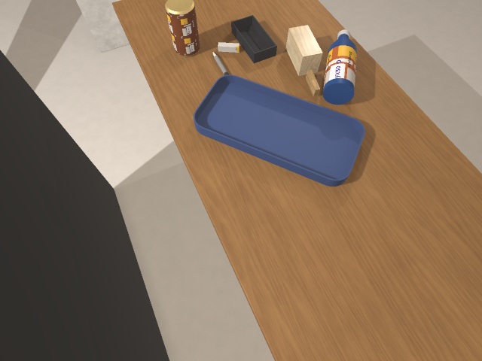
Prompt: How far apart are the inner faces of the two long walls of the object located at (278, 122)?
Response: 6 in

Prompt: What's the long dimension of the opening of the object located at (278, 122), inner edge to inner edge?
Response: 14 in

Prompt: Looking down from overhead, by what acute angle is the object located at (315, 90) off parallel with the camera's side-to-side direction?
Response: 78°

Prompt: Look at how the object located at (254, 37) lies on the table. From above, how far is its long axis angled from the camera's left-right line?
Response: 64°

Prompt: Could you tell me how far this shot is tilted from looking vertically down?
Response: 27°

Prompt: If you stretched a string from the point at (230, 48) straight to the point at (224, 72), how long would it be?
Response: 3 in

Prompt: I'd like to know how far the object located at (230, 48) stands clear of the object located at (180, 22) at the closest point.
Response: 2 in

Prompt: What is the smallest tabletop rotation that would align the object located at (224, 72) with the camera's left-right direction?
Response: 65°

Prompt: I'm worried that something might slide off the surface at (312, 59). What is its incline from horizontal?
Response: 90°

